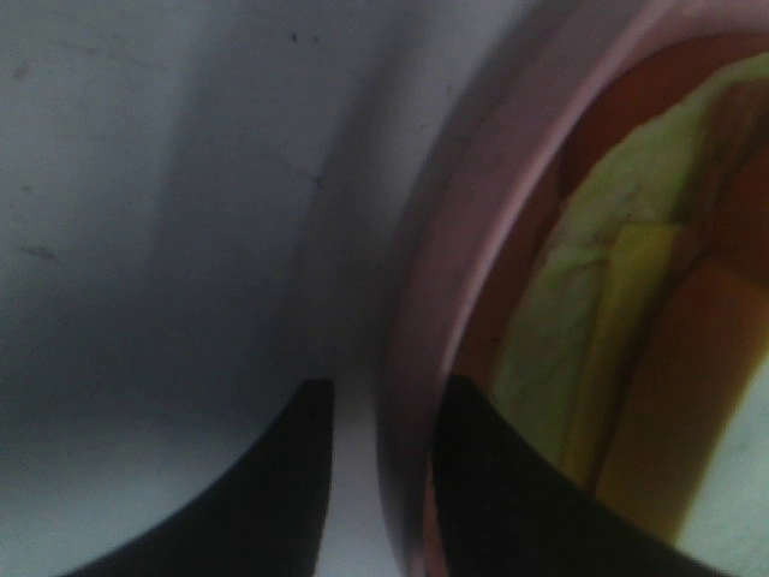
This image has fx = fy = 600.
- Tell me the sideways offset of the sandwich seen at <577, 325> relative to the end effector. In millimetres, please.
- I'd say 35 mm right.
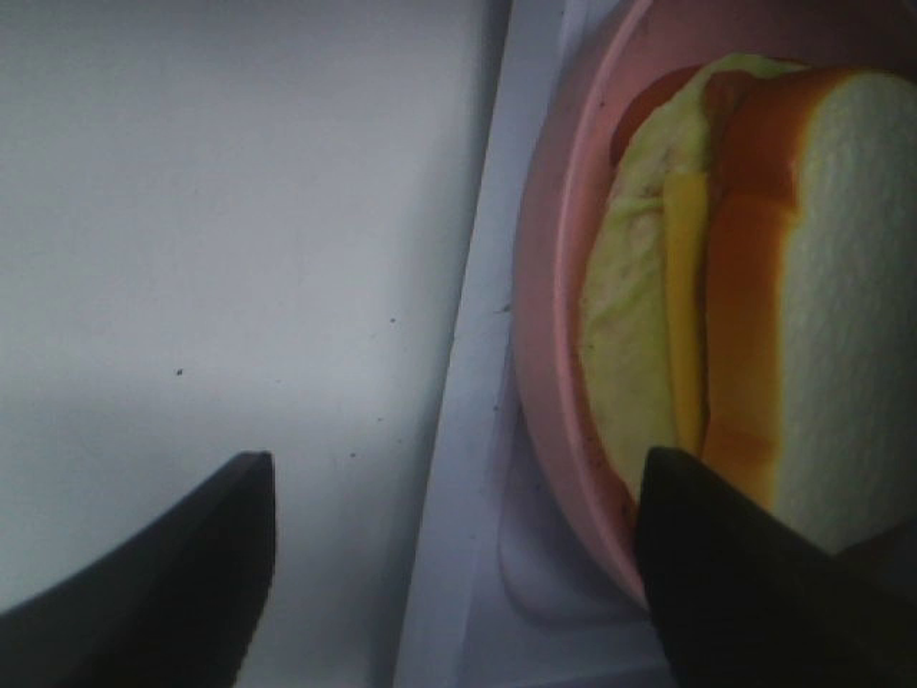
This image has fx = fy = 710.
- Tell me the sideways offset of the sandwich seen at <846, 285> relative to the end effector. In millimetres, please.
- I'd say 93 mm right.
